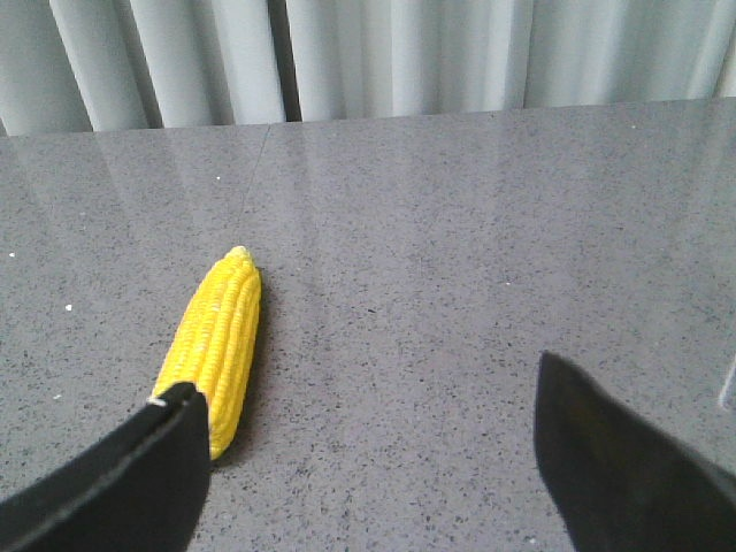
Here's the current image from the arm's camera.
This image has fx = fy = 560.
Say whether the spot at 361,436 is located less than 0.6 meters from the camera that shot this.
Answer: Yes.
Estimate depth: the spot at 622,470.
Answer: About 83 millimeters.
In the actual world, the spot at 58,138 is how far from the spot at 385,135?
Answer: About 401 millimeters.
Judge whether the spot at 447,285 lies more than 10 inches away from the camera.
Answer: Yes.
